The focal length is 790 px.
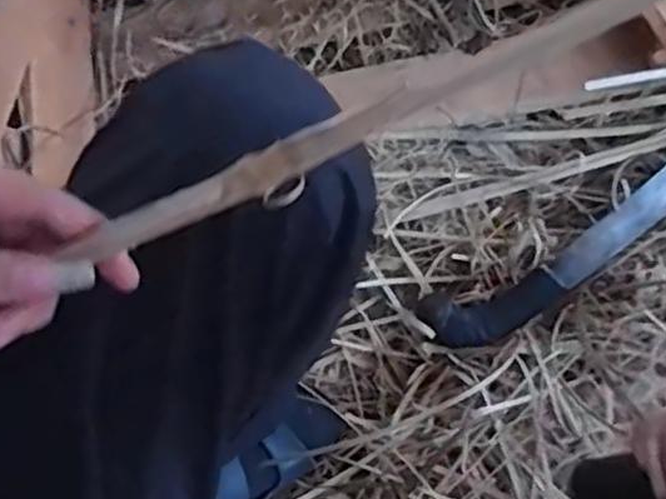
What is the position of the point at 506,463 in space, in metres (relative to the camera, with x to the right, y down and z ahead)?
(0.141, 0.175, 0.638)

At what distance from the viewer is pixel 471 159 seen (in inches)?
29.69

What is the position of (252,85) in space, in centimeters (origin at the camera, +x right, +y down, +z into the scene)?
(-3.6, -7.3, 36.3)

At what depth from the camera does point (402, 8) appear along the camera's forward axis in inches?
30.72

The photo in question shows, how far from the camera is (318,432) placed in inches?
26.80

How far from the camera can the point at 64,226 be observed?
28.5 cm

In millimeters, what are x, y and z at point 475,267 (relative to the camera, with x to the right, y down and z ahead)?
(132, 18, 736)

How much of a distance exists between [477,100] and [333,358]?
279 mm

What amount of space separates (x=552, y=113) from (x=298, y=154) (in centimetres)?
55.4

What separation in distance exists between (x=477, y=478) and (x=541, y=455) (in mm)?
55

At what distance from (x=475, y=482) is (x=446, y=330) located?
0.419 feet

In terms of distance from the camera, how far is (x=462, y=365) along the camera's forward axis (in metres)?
0.69

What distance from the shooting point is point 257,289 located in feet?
1.09

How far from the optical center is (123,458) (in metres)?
0.36

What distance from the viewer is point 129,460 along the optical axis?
36.1 cm

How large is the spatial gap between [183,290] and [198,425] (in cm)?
7.7

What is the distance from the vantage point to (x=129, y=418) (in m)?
0.35
